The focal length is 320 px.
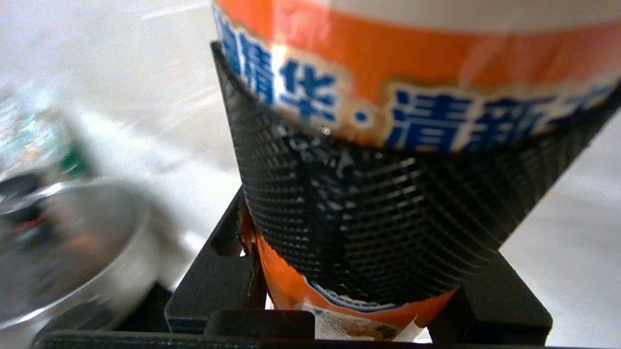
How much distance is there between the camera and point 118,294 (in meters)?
0.41

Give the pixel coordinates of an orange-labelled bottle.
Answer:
[413, 63]

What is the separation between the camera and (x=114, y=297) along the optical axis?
41.0 centimetres

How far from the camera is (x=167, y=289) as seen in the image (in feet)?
1.60
